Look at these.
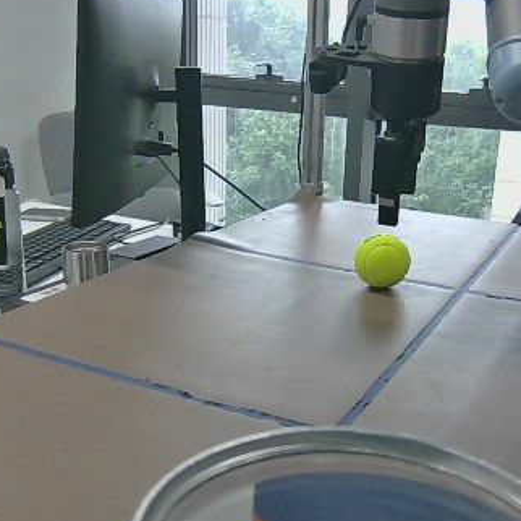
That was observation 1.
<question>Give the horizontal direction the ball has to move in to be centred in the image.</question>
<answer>Left</answer>
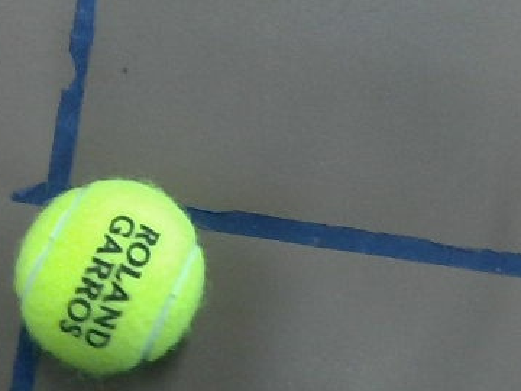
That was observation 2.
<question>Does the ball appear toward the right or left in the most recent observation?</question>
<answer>Left</answer>
